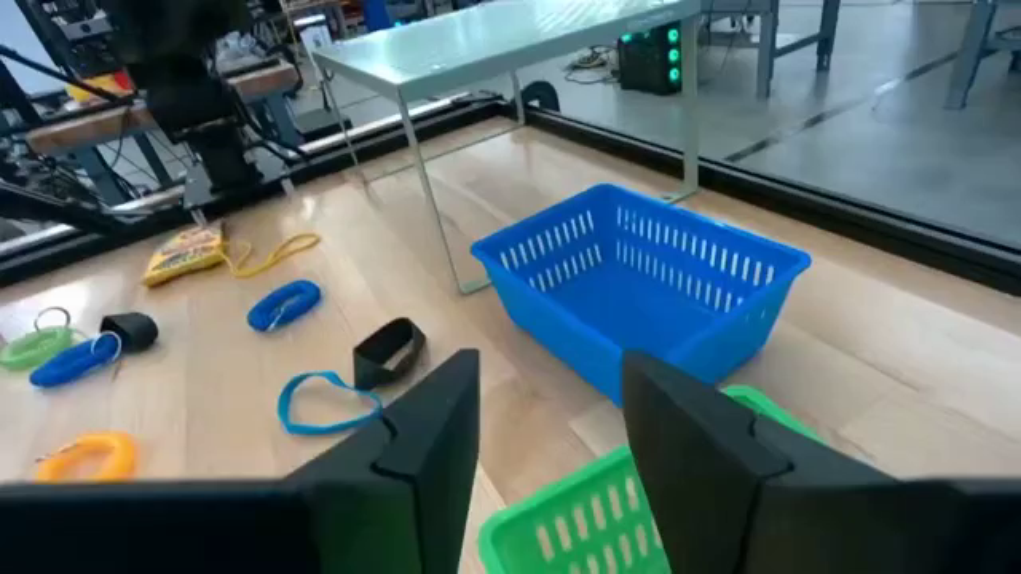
Q: which is smaller irl, the blue plastic basket at 622,273 or the small black clip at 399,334
A: the small black clip
Q: Is the blue plastic basket at 622,273 down or up from the green basket at 579,528, going by the image?
A: up
Q: The blue plastic basket at 622,273 stays where it is. Does the small black clip need to be moved left or right to reach it?
A: right
Q: Seen from the wrist camera, is moving the green basket at 579,528 toward the small black clip a move to the right or to the left?
A: left
Q: Image-space vertical direction needed to move the small black clip onto the green basket at 579,528: up or down?
A: down
Q: Would getting the green basket at 579,528 to the small black clip involve moving it closer to the camera or farther from the camera?
A: farther
Q: If the blue plastic basket at 622,273 stays put, does the green basket at 579,528 need a nudge closer to the camera or farther from the camera to meet it?
A: farther
